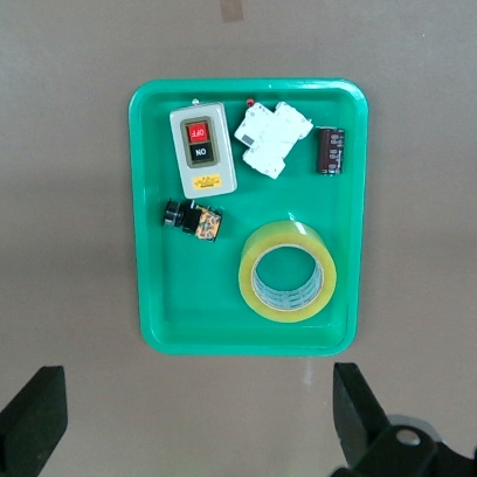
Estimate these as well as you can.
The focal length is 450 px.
[request] Would a sticker reading 'bigger of the pair' be misplaced if it went on the tray at pixel (194, 312) rather than the tape?
[reply] no
[request] Would a computed width ratio of the tray at pixel (194, 312) over the tape below one be a mistake?
[reply] yes
